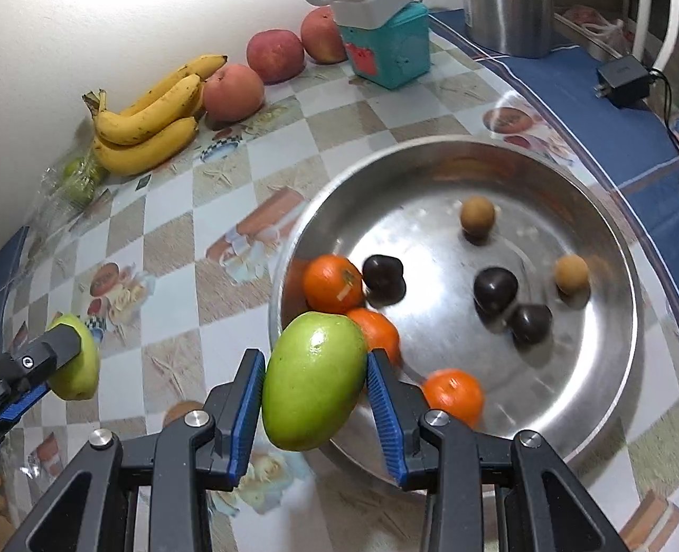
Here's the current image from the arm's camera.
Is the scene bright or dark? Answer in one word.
Bright
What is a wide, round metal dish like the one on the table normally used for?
Holding or serving food
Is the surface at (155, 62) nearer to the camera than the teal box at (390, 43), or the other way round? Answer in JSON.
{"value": "teal box at (390, 43)"}
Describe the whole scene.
A black gripper with blue pads holds a green fruit at the edge of a shiny metal dish on a checked tablecloth. The dish contains orange, dark and small brown round fruits. Bananas, reddish round fruits and a teal container sit further back on the table.
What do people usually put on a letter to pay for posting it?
A postage stamp
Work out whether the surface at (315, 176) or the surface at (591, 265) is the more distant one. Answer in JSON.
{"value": "surface at (315, 176)"}
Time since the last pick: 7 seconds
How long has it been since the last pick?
It has been 7 seconds since the last pick.
